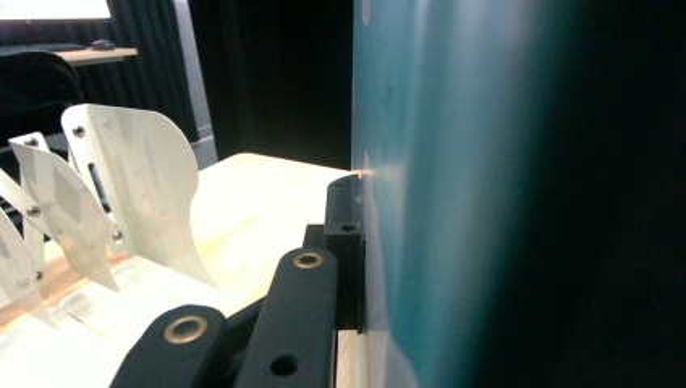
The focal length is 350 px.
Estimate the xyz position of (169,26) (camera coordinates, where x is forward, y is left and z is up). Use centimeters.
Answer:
(204.9, 102.3, 98.7)

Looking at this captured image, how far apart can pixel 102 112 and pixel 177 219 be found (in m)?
0.115

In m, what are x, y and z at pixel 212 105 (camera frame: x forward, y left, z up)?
(1.387, 0.516, 0.351)

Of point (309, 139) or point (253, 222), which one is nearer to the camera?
point (253, 222)

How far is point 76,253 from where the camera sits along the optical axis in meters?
0.317

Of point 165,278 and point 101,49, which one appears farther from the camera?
point 101,49

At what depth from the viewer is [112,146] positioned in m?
0.327

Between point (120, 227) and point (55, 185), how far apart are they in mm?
105

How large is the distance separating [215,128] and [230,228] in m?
1.095

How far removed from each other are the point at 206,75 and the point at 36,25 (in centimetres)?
82.9

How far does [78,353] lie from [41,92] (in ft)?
3.424

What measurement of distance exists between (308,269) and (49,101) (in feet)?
4.251

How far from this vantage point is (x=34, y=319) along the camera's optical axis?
0.313m

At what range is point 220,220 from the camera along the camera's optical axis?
464 mm

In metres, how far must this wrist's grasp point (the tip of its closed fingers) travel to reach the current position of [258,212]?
0.390

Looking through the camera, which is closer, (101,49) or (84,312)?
(84,312)

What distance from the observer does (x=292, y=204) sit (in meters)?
0.498

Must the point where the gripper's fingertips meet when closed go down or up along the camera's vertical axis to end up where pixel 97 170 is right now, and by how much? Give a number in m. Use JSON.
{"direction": "up", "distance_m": 0.031}

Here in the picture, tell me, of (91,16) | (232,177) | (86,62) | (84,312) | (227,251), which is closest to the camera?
(84,312)

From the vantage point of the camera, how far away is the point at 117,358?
0.905ft

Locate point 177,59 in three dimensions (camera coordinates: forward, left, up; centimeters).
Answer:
(214.2, 101.8, 83.2)

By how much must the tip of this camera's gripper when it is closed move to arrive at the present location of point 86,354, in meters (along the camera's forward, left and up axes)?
(0.166, 0.215, -0.121)

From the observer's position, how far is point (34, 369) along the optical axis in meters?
0.269

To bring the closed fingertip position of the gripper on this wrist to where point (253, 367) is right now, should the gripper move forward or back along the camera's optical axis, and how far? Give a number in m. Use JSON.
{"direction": "back", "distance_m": 0.060}

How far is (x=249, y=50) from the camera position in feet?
4.341

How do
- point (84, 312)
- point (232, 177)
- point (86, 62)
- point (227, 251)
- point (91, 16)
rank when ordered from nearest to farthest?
point (84, 312) → point (227, 251) → point (232, 177) → point (86, 62) → point (91, 16)

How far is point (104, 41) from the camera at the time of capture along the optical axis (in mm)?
1389
